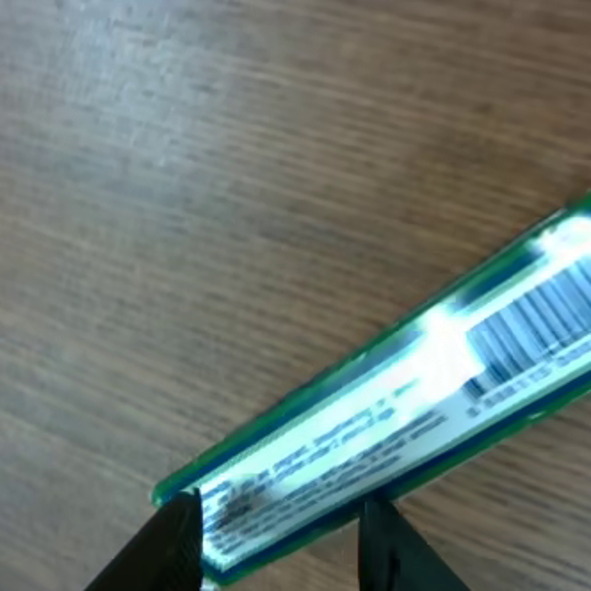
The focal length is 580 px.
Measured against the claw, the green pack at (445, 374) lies right.
